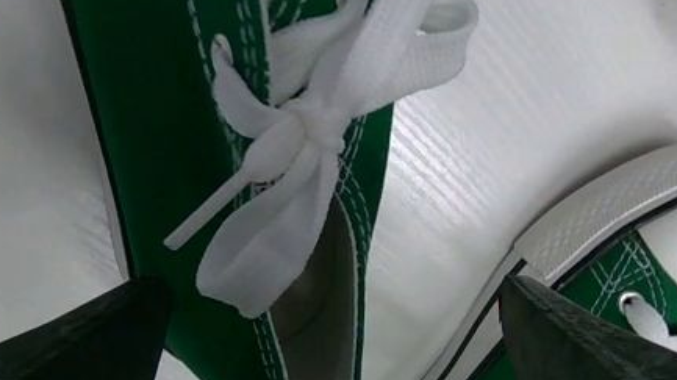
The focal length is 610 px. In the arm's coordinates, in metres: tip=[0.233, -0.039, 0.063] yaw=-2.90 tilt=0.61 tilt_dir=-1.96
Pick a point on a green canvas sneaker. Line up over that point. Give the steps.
Green canvas sneaker: at (255, 3)
Where the gripper would land: (332, 286)
Offset right in the picture ≈ -0.019 m
Offset up in the picture ≈ 0.068 m
Picture right, in the arm's axes = (cos(yaw), sin(yaw)) = (cos(-2.90), sin(-2.90)) = (-0.971, -0.239)
Picture up, in the arm's axes = (-sin(yaw), cos(yaw)) = (0.239, -0.971)
Move = offset right · picture right + offset up · picture up = -0.019 · (-0.971, -0.239) + 0.068 · (0.239, -0.971) = (0.035, -0.061) m
Goal = tip + move = (0.233, -0.039) + (0.035, -0.061) = (0.268, -0.100) m
Distance to move = √(0.035² + (-0.061)²) = 0.070 m
Lined up before the move (within 0.02 m)? 0.070 ≥ 0.02, so no
